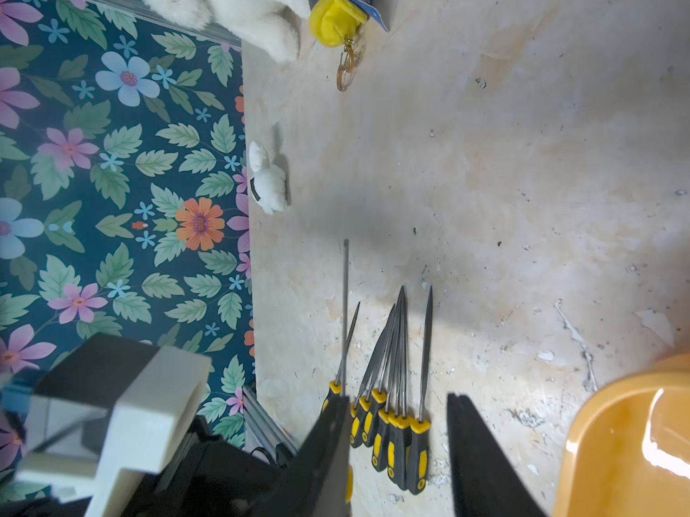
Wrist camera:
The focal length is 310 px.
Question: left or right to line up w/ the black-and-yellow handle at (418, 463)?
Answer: Right.

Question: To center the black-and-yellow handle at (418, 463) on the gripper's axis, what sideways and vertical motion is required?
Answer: Right: 0.023 m and down: 0.201 m.

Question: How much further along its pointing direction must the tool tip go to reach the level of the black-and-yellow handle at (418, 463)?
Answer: Around 0.099 m.

